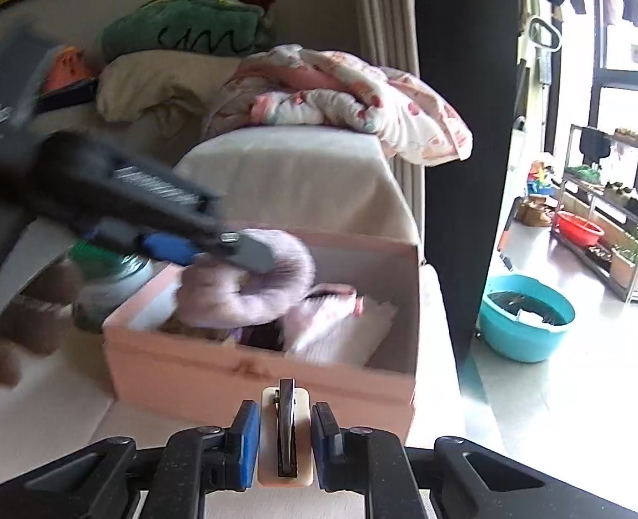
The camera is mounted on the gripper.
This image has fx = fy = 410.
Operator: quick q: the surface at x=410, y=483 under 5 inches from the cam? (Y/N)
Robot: Y
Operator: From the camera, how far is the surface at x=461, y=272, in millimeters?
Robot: about 1080 millimeters
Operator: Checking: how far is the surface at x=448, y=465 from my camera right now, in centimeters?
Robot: about 7.3 centimeters
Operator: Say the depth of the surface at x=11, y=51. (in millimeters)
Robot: about 133 millimeters
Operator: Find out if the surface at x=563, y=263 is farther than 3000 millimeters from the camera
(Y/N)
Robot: N
